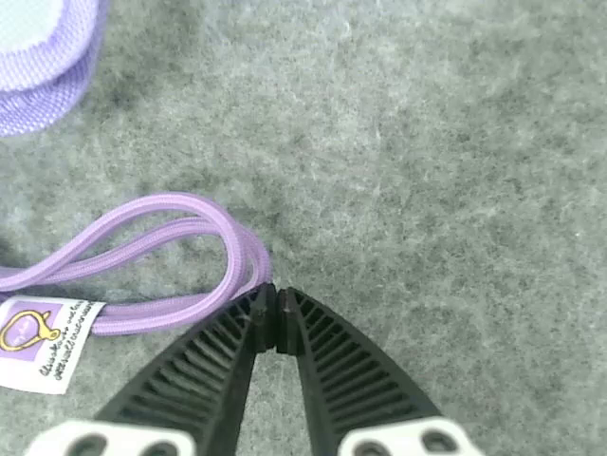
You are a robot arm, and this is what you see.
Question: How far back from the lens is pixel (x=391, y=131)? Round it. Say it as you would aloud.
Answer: fifteen centimetres

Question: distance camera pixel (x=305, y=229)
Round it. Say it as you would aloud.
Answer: fifteen centimetres

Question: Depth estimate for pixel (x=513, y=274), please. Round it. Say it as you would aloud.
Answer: fourteen centimetres

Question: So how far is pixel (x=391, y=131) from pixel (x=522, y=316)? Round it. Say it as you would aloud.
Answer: eight centimetres

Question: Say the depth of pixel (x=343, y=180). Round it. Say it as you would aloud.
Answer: fifteen centimetres

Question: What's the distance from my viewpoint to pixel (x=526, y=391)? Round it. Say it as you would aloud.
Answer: fourteen centimetres

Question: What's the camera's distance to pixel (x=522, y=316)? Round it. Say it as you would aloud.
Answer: fourteen centimetres

